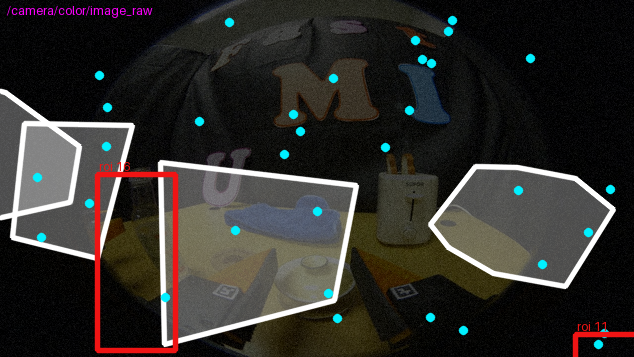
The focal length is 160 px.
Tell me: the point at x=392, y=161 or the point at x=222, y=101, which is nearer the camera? point at x=392, y=161
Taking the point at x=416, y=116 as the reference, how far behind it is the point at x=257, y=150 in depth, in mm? 182
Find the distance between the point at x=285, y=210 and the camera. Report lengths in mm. 468
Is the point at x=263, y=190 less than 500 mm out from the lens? No
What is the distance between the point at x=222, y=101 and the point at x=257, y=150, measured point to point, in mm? 414
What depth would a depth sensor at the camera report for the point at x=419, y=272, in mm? 186
